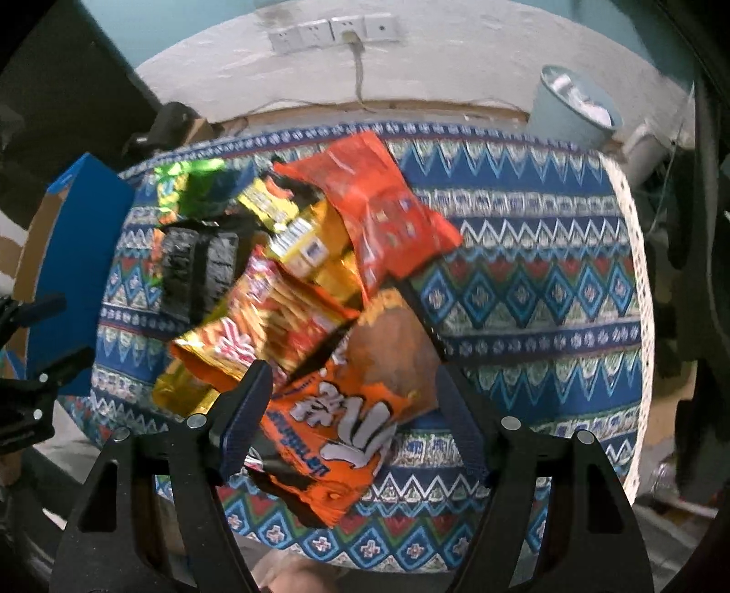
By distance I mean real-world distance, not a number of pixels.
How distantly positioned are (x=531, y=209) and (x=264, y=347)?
23.3 centimetres

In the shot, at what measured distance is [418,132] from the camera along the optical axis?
0.223 meters

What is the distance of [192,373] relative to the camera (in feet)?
0.433

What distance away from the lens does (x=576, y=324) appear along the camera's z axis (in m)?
0.173

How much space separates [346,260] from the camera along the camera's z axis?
209 millimetres

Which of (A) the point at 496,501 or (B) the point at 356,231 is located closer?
(A) the point at 496,501

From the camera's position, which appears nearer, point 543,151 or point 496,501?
point 496,501

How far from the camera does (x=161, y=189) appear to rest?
20.1 cm

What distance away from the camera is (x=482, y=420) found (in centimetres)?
7.2

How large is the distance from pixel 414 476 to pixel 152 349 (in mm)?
261

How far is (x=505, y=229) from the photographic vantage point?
0.206 m

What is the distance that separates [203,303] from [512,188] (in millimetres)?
278

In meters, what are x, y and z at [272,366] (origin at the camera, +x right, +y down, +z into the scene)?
(-0.042, 0.036, 0.137)

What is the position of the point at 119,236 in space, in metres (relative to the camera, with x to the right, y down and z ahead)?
(-0.306, -0.079, 0.267)

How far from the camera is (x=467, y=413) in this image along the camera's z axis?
76 millimetres

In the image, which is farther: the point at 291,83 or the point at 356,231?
the point at 291,83

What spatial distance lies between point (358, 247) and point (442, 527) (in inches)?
8.40

